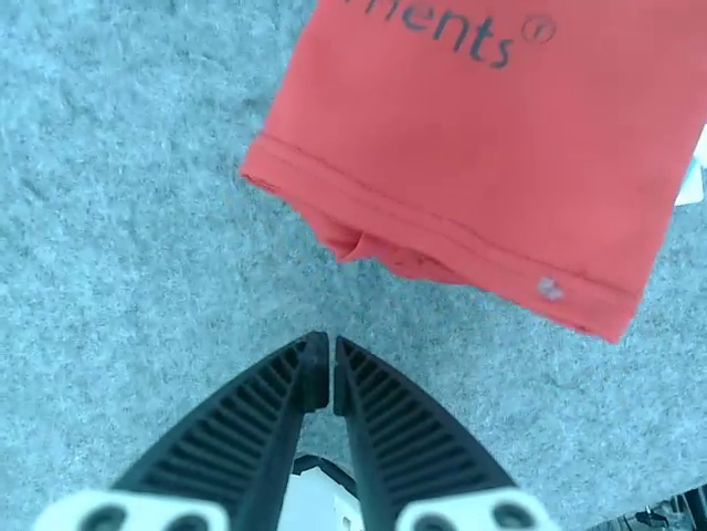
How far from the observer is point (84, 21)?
0.764ft

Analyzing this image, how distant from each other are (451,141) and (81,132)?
176 mm

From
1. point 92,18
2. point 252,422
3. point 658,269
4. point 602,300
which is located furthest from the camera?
point 658,269

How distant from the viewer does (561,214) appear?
0.562 feet

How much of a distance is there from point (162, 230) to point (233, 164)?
0.155 ft

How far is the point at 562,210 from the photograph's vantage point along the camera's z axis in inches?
6.76

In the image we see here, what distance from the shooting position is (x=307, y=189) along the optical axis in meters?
0.173

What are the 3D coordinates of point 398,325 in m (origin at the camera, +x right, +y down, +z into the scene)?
(0.018, 0.031, 0.257)

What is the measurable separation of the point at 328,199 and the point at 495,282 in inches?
2.55

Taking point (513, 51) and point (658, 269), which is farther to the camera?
point (658, 269)

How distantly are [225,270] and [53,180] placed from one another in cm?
9.1

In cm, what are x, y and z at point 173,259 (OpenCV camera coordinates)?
(-9.4, -0.3, 24.6)

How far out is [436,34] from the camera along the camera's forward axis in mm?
186

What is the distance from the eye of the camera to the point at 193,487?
81mm

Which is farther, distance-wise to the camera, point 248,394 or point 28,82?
point 28,82

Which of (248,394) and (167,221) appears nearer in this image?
(248,394)

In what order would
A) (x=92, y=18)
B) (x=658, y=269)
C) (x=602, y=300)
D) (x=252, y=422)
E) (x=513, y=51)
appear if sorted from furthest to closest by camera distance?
(x=658, y=269) → (x=92, y=18) → (x=513, y=51) → (x=602, y=300) → (x=252, y=422)

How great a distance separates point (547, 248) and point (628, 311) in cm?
3.2

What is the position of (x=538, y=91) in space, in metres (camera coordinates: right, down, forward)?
(0.063, -0.063, 0.181)

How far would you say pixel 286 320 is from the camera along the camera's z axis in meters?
0.252

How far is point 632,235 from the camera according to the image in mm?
165

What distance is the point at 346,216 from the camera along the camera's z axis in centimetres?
17.3
